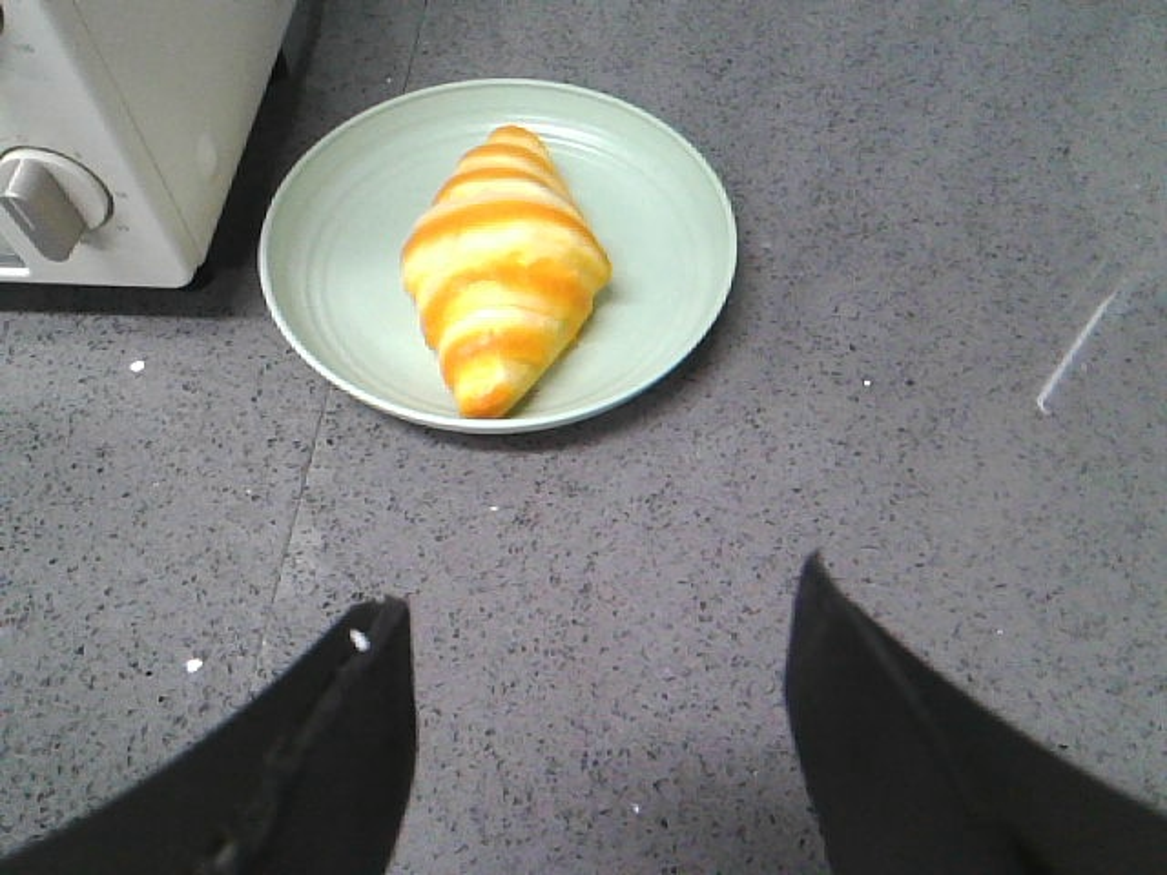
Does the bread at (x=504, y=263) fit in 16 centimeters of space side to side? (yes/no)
Yes
